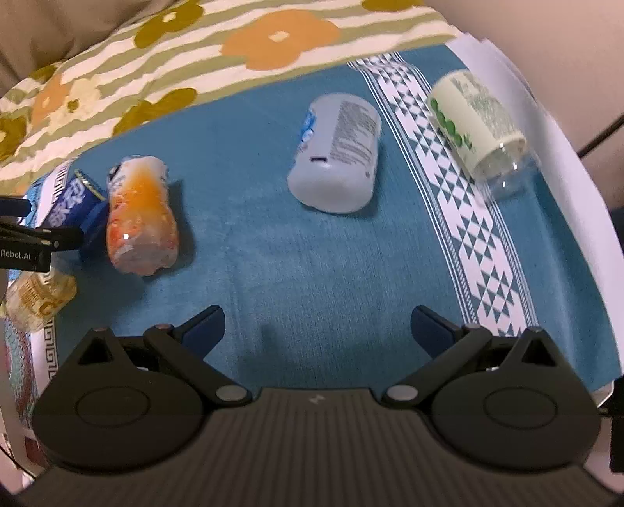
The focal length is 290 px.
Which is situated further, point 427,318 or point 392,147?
point 392,147

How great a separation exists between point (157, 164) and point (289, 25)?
0.628 meters

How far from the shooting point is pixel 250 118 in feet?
0.877

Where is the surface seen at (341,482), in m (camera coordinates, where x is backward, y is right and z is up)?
(-0.034, 0.004, -0.038)

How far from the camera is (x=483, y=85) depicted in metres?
0.195

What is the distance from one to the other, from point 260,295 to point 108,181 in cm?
15.9

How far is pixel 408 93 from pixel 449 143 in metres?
0.073

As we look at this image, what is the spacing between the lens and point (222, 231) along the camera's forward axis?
0.229m

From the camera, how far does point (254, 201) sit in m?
0.236

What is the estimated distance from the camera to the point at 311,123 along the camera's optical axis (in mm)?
193

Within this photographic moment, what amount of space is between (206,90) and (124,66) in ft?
1.372

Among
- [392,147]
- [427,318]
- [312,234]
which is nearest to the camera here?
[427,318]

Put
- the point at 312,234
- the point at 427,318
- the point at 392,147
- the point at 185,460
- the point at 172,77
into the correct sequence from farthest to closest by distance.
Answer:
the point at 172,77, the point at 392,147, the point at 312,234, the point at 427,318, the point at 185,460

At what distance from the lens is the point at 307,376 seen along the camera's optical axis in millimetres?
190

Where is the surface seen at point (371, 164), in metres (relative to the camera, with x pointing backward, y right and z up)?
(-0.188, 0.037, 0.052)

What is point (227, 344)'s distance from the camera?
20.0 cm

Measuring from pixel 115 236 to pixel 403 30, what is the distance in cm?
71.7

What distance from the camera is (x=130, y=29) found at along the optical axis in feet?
2.213

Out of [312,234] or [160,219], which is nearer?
[160,219]

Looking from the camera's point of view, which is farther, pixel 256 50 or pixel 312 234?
pixel 256 50

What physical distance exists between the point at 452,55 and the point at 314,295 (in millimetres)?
343

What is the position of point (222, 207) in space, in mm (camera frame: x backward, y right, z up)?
(-236, -78, 29)

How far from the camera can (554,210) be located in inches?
7.89
